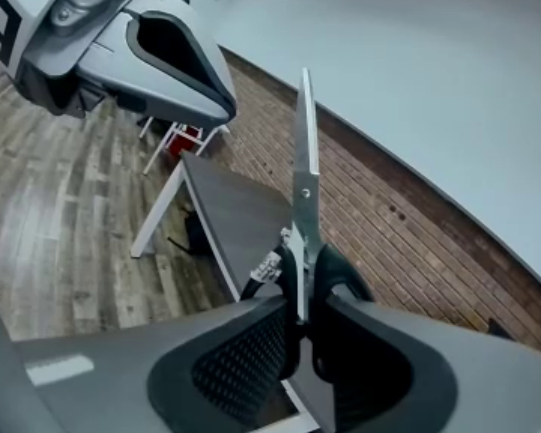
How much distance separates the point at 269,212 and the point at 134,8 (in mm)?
1111

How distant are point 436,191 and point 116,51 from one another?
1.30 metres

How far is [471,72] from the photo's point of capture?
788mm

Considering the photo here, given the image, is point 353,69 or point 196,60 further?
point 353,69

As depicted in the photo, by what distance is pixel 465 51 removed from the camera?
0.81 meters

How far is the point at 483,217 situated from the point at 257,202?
1087 millimetres

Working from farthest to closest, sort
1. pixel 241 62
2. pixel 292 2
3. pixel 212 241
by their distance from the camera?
pixel 241 62 → pixel 292 2 → pixel 212 241

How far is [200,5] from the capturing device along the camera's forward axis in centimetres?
294.0

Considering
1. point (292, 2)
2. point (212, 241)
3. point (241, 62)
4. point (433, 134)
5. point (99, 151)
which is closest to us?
point (212, 241)

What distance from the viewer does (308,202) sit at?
0.12m

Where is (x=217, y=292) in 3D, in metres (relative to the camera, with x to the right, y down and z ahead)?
(-0.368, 0.516, 1.553)

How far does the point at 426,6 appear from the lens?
0.97 metres

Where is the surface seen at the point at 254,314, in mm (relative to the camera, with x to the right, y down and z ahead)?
(-7, 40, 93)

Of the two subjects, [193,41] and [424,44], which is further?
[424,44]

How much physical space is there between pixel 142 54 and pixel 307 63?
1904mm

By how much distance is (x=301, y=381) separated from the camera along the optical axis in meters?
0.51

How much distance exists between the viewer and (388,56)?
113.3 cm

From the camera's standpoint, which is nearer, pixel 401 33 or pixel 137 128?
pixel 401 33

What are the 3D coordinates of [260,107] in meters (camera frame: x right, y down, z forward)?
(-0.117, -1.038, 2.050)

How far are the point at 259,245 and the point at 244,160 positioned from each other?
1.33 m

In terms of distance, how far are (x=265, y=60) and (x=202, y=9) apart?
249.7cm

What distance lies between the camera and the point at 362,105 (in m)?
1.22

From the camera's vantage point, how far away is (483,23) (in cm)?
71.4
